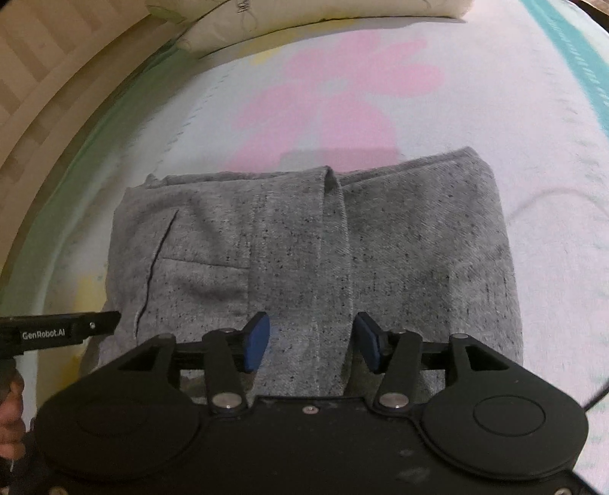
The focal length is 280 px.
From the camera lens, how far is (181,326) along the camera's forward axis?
16.2cm

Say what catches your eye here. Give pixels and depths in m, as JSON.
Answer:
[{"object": "cream pillow", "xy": [304, 19], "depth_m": 0.396}, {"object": "pants", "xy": [315, 243], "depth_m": 0.147}]

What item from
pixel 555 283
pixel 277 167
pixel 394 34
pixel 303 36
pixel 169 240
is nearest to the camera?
pixel 555 283

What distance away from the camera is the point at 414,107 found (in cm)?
21.8

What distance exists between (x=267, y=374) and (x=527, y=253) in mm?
164

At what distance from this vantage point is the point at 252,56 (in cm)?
40.9

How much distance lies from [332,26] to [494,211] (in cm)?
44.7

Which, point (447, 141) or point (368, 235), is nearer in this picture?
point (368, 235)

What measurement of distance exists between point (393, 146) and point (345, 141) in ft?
0.139

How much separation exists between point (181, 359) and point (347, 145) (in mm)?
199

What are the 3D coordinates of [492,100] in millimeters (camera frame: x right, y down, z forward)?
(167, -143, 196)

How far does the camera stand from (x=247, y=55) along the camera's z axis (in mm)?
422

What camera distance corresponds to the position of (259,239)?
0.157 m

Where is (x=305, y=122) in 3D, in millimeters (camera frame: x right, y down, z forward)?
(-8, -128, 254)

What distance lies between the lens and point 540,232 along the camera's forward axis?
0.136 meters

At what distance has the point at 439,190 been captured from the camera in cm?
14.8

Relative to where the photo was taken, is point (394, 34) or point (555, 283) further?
point (394, 34)

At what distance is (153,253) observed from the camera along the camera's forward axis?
0.182 metres
